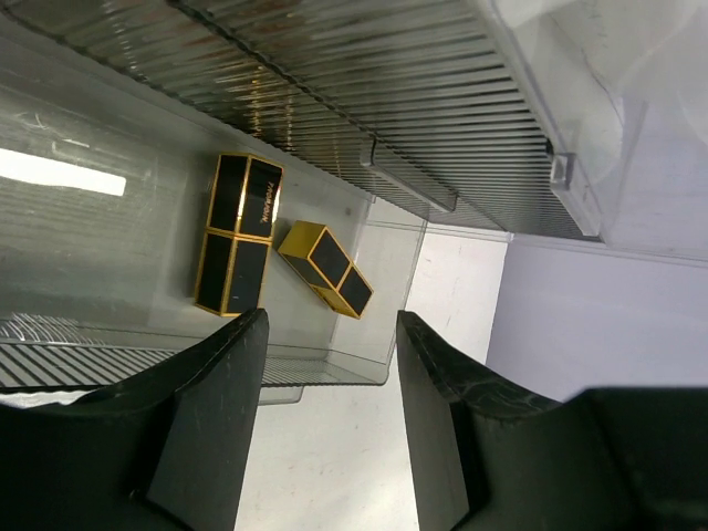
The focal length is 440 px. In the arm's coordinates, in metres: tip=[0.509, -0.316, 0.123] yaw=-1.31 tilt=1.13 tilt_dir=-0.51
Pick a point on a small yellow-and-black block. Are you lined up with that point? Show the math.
Small yellow-and-black block: at (311, 248)
Where the gripper would land, going straight down: (167, 285)
Error right in the image ≈ 0.072 m
Error up in the image ≈ 0.012 m
Image right, in the arm's axes = (cos(yaw), sin(yaw)) = (cos(-1.31), sin(-1.31)) = (0.258, -0.966)
Image up, in the arm's axes = (-sin(yaw), cos(yaw)) = (0.966, 0.258)
Move = error right × image right + error up × image up = 0.072 × (0.258, -0.966) + 0.012 × (0.966, 0.258) = (0.030, -0.066) m
Goal = tip + move = (0.509, -0.316) + (0.030, -0.066) = (0.539, -0.382) m
Length of the move = √(0.030² + (-0.066)²) = 0.072 m
Lined up (within 0.02 m)? 0.072 ≥ 0.02, so no
